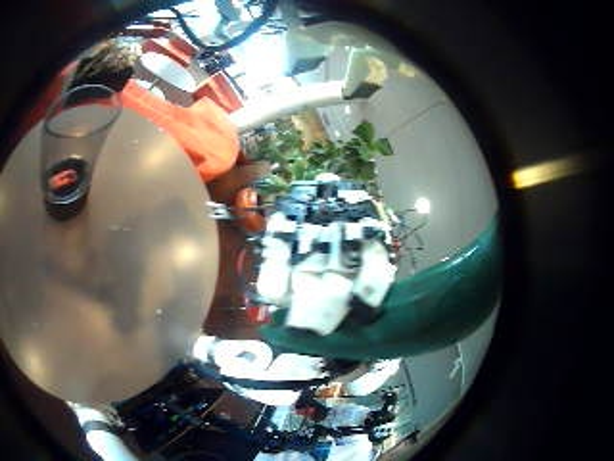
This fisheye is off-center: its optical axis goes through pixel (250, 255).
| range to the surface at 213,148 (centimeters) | 134.6 |
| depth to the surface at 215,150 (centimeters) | 138.2 |
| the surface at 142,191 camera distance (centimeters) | 34.8 |
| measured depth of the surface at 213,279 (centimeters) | 58.2 |
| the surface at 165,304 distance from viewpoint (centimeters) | 37.1 |
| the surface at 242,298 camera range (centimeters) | 211.6 |
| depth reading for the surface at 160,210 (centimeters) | 40.2 |
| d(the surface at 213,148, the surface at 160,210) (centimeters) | 141.8 |
